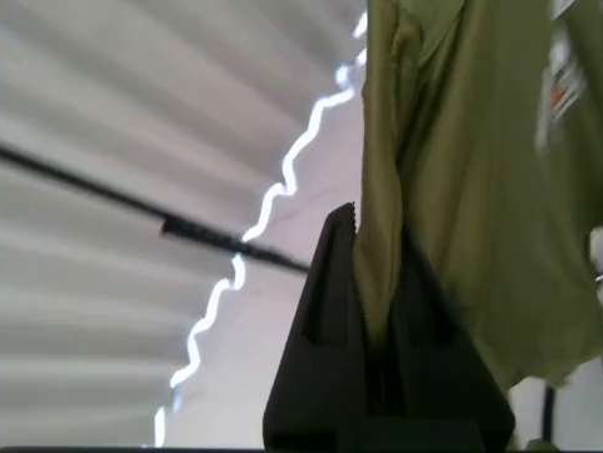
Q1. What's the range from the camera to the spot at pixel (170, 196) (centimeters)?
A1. 138.3 cm

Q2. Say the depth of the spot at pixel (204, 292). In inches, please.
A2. 64.1 in

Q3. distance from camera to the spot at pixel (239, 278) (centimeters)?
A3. 162.2 cm

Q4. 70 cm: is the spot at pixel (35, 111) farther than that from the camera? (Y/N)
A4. Y

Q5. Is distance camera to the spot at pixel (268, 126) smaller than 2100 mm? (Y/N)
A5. Y

